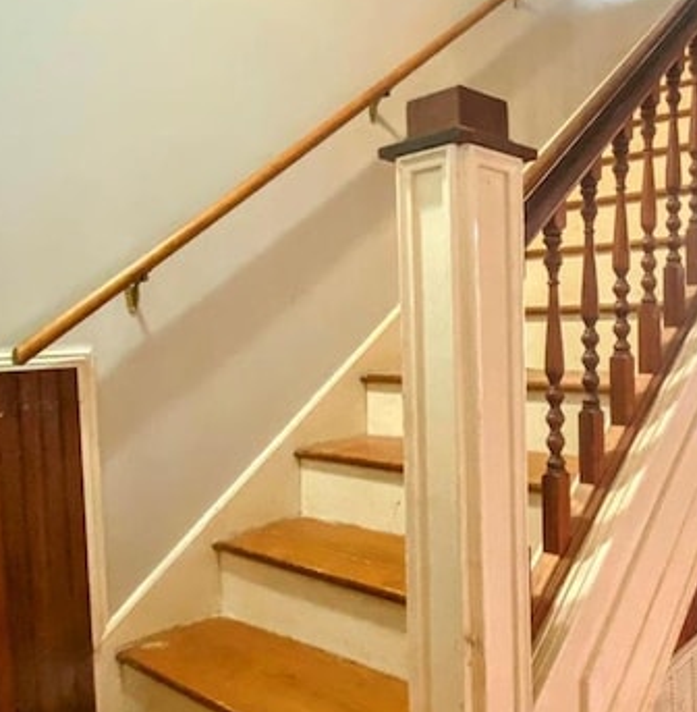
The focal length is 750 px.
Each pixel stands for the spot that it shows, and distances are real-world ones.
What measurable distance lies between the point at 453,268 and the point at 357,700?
88cm

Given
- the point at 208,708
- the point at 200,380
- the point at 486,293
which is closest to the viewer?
the point at 486,293

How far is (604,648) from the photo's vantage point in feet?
4.18

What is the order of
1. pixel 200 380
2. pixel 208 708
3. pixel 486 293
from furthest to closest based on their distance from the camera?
pixel 200 380 > pixel 208 708 > pixel 486 293

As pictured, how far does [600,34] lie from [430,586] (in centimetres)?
272

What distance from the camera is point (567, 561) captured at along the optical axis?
125 centimetres

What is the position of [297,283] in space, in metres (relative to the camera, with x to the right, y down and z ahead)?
(-0.14, -0.19, 1.98)

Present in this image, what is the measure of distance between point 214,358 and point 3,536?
62 centimetres

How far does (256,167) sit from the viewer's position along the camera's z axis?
1855mm

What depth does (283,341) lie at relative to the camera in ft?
6.42

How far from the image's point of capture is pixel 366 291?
2.19 m

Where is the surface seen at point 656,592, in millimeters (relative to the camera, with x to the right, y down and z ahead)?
(551, 427, 1415)

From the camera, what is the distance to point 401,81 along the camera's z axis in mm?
2149

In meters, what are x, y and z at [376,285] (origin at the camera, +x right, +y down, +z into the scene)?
(0.08, -0.21, 2.23)

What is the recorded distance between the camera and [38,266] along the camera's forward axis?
1.46 m

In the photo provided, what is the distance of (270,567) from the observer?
1.69m

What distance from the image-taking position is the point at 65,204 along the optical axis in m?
1.50

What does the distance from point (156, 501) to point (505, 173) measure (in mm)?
1095

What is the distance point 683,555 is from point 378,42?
1546 mm

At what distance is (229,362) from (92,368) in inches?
15.0

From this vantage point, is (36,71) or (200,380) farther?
(200,380)

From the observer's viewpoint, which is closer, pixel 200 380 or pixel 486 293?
pixel 486 293
